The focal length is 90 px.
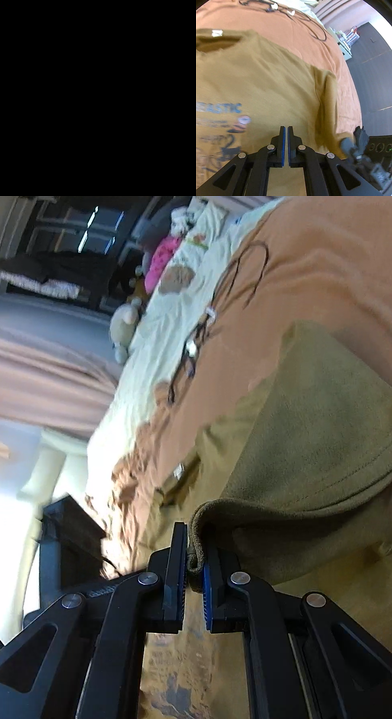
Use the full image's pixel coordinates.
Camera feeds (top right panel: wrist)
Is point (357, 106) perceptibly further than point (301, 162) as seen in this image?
Yes

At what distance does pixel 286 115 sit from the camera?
0.161m

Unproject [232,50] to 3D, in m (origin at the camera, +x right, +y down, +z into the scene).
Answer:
(-0.113, -0.095, 0.132)

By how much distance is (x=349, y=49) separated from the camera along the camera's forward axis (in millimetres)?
1043

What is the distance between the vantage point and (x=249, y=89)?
132 millimetres

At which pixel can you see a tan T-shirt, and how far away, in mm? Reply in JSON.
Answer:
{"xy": [249, 78], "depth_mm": 138}

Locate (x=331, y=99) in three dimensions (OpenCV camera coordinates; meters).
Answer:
(0.085, 0.003, 0.196)

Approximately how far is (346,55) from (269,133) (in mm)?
1386

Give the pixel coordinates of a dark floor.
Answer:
(376,68)

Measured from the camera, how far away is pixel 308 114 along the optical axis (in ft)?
0.630

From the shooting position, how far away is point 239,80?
0.416ft

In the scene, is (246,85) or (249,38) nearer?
(246,85)

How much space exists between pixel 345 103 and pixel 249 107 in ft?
1.053

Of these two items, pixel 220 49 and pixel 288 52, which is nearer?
pixel 220 49

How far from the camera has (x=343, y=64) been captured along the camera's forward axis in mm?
371

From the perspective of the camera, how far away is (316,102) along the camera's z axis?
214mm

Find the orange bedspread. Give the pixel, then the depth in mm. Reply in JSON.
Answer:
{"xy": [300, 30], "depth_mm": 254}

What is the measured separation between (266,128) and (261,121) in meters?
0.014

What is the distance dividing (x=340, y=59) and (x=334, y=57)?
54 mm

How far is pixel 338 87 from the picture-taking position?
1.019ft
